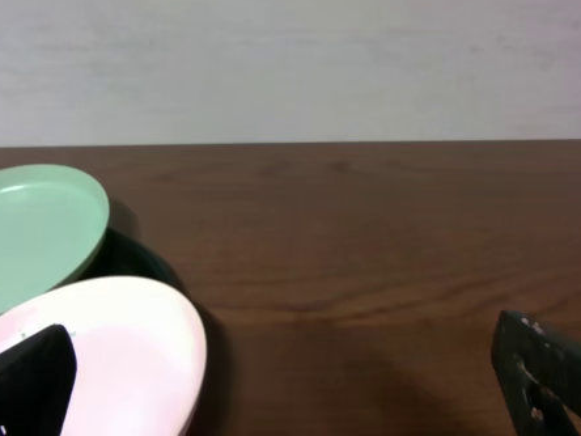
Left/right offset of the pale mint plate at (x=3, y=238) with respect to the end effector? 10 in left.
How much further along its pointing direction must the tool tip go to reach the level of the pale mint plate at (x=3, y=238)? 10 in.
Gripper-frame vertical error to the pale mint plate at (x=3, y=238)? 5 in down.
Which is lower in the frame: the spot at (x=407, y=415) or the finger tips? The spot at (x=407, y=415).
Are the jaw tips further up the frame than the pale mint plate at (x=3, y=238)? No.
